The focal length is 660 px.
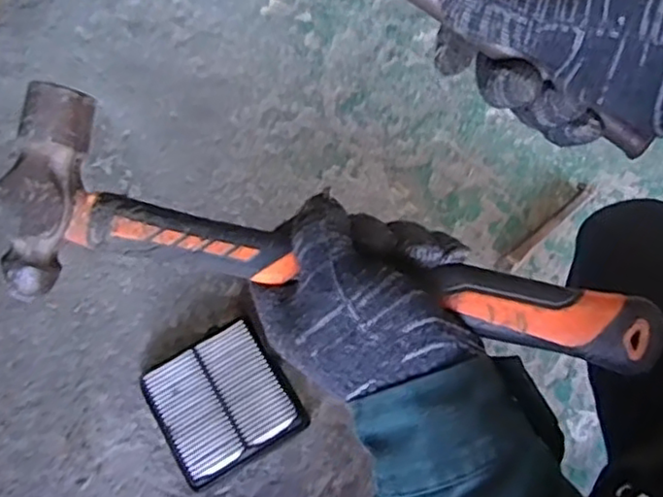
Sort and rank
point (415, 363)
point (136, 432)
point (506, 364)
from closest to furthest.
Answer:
point (415, 363), point (506, 364), point (136, 432)

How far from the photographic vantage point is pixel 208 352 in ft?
2.72

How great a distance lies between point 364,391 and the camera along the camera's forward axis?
29.7 centimetres

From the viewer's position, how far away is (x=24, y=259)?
1.133 ft

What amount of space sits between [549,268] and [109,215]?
0.69 metres

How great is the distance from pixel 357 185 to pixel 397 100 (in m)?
0.16

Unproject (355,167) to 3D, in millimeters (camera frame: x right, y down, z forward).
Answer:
(35, -118, 963)

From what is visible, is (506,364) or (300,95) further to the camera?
(300,95)

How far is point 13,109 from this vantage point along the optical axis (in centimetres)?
102.9

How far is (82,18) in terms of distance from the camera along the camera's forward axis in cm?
108.4

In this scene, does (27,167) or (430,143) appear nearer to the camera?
(27,167)

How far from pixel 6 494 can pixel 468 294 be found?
0.73 meters

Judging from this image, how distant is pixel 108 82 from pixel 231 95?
20.3 centimetres

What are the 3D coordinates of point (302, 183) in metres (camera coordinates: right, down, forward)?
(-0.042, -0.093, 0.953)

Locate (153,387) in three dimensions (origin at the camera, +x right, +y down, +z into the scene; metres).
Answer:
(-0.219, 0.172, 0.820)

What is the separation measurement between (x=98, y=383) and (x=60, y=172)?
58.5cm

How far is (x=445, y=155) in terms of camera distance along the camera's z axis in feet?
3.11

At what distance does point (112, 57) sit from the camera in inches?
42.08

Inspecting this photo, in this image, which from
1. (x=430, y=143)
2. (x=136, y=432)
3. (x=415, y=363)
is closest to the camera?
(x=415, y=363)

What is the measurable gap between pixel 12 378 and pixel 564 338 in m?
0.77

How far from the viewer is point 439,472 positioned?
0.28 meters

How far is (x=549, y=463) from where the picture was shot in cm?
31.7

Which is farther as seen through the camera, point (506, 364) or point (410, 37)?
point (410, 37)
